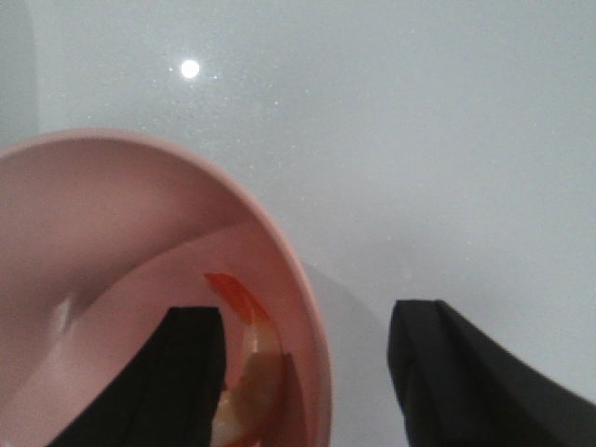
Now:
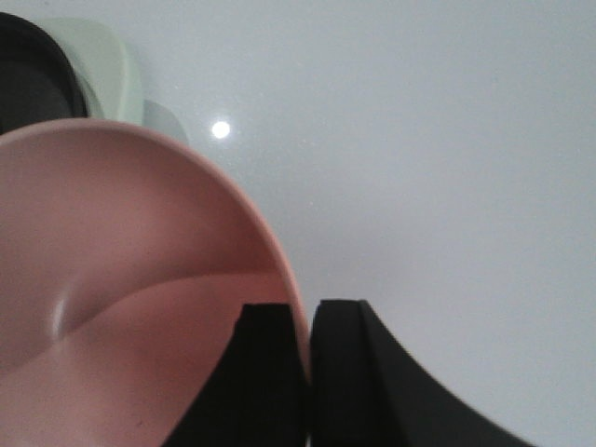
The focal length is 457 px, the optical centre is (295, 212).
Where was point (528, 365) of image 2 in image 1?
[582, 258]
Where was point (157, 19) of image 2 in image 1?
out of view
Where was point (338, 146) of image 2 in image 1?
out of view
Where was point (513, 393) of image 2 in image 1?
[563, 303]
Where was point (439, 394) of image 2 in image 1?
on the gripper
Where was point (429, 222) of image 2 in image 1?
[405, 63]
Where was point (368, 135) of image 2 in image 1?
out of view
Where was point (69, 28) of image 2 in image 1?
out of view
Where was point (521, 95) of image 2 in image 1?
out of view
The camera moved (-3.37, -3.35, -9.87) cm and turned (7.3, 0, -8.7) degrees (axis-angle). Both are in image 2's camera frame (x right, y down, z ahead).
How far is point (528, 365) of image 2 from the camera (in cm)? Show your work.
In image 1: (582, 258)
Lens distortion: small
With the camera's turn undone = (582, 258) rotated by (-7.3, 0, 8.7) degrees = (575, 362)
Parallax in x = 575 - 528 = 47 px
Pixels from centre = 575 - 295 = 280 px
Depth = (focal length * move right - pixels from centre * move ahead) / parallax = (457 * (-3.37) - 280 * (-9.87)) / 47 = (-1540.09 - (-2763.6)) / 47 = 1223.51 / 47 = 26.0 cm
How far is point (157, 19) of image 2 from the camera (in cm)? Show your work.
In image 1: out of view, so can't triangulate
Estimated depth ~ 34.8 cm
